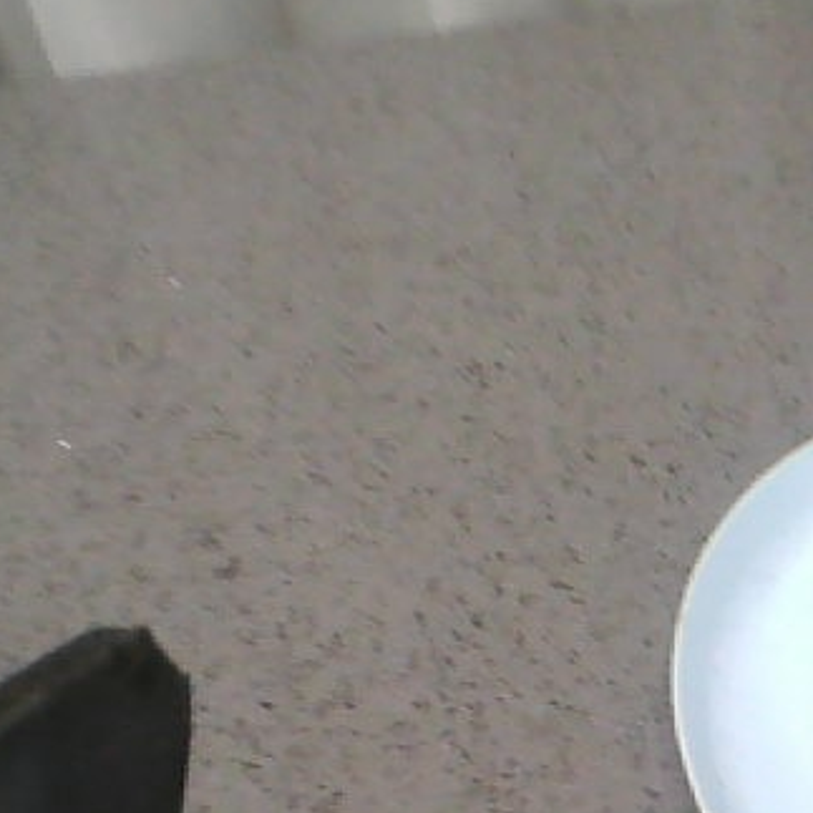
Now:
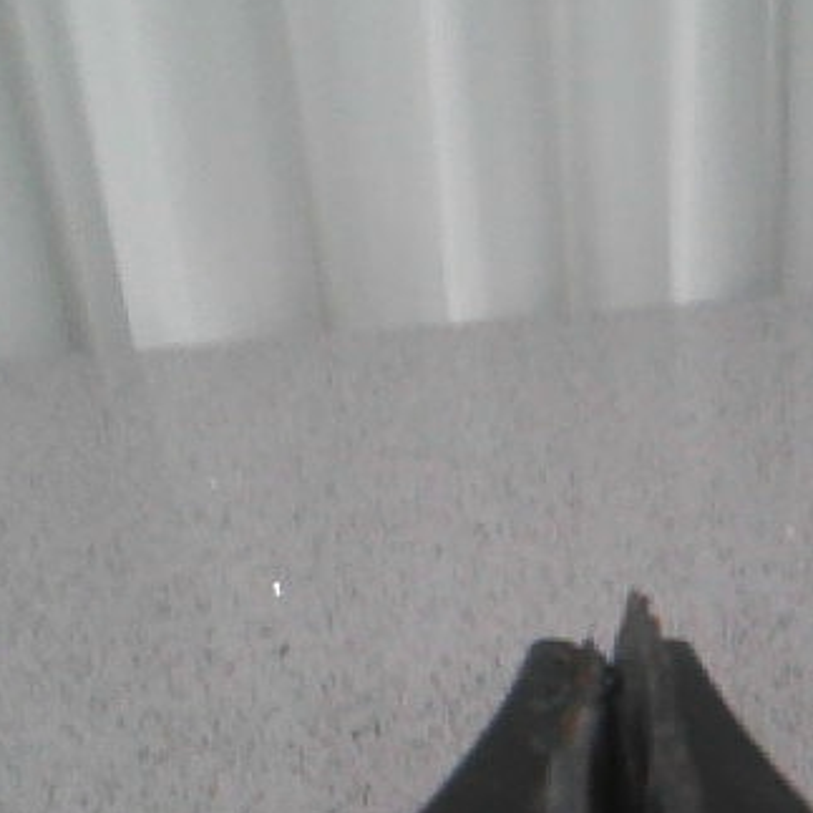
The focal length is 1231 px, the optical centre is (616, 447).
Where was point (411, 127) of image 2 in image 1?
out of view
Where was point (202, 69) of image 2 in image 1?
out of view
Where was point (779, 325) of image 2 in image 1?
out of view
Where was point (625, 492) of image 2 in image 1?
[664, 317]
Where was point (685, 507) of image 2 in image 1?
[741, 341]
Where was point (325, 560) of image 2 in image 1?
[297, 434]
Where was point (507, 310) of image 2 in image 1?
[507, 14]
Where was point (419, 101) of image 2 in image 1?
out of view
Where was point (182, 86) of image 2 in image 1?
out of view
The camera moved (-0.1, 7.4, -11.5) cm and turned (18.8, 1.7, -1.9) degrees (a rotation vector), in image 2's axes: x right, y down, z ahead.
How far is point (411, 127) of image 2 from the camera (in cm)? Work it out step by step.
In image 1: out of view, so can't triangulate
Estimated depth ≈ 68.2 cm
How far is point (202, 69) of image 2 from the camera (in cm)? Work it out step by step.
In image 1: out of view, so can't triangulate
Estimated depth ≈ 65.7 cm
